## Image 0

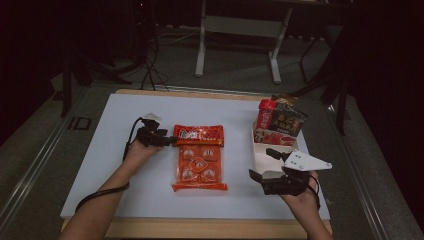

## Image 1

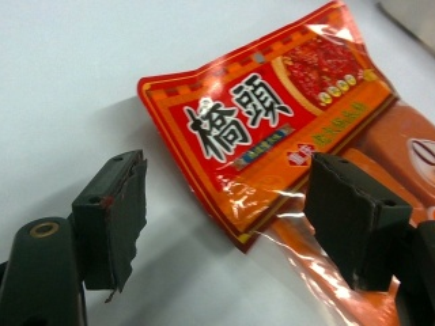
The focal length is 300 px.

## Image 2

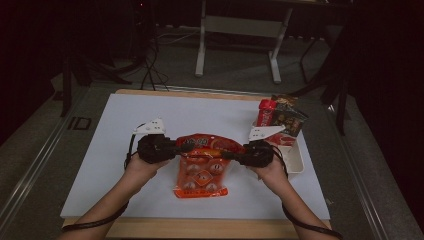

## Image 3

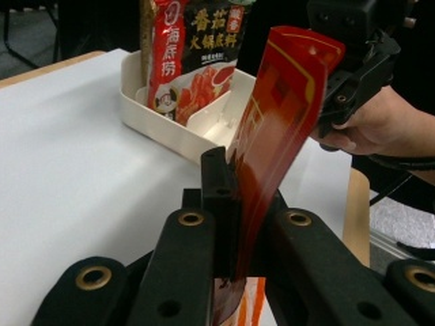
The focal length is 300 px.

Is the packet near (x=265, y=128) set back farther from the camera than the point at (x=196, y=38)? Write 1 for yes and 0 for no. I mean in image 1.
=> 0
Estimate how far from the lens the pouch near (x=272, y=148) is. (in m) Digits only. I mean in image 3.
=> 0.073
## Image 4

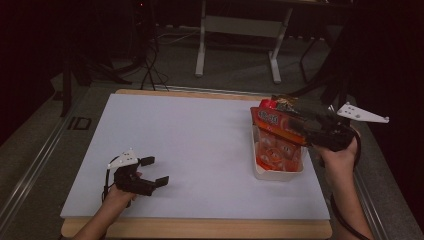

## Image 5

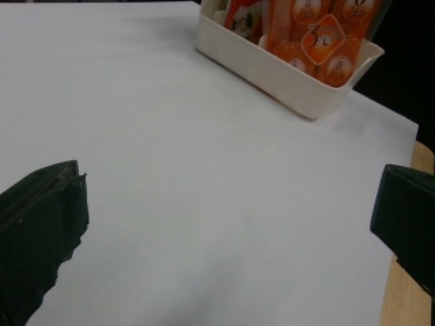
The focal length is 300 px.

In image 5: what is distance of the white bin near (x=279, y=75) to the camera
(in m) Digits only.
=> 0.367
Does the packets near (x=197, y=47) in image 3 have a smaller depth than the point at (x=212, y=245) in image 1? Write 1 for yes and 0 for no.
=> 0
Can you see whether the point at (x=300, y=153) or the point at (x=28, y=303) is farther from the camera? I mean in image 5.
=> point at (x=300, y=153)
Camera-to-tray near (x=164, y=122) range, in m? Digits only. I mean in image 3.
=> 0.366
